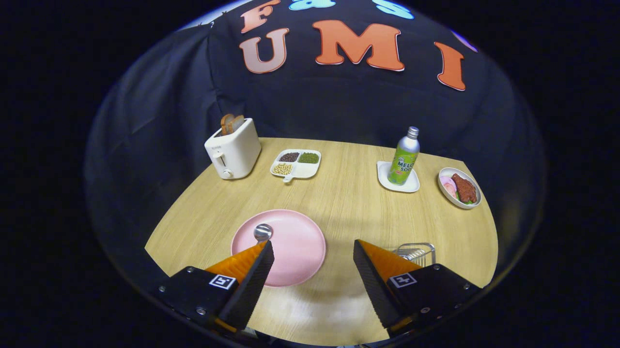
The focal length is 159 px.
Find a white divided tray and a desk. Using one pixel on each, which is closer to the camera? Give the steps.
White divided tray: at (307, 170), depth ≈ 49.2 cm
Desk: at (349, 203), depth ≈ 39.6 cm
Compare the depths: 39.6 < 49.2
Answer: desk
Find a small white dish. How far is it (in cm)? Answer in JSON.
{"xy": [385, 176], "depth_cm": 45.7}
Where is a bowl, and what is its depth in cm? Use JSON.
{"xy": [443, 186], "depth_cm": 36.3}
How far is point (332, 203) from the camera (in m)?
0.400
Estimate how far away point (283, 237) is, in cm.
31.8
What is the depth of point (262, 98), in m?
0.666
